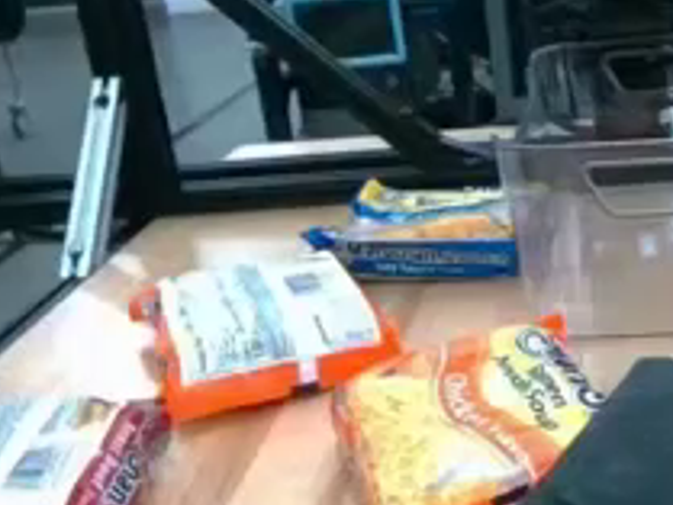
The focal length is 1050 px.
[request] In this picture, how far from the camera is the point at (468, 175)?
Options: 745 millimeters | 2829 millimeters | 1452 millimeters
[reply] 745 millimeters
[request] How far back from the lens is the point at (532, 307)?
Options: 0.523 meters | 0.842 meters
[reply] 0.523 meters
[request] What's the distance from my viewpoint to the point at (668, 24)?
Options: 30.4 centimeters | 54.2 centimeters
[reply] 54.2 centimeters
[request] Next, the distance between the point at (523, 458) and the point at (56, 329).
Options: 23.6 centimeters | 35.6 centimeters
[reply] 35.6 centimeters
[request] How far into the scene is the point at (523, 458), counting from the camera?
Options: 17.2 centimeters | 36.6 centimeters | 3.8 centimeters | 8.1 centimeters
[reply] 36.6 centimeters
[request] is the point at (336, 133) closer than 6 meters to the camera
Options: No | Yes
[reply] Yes
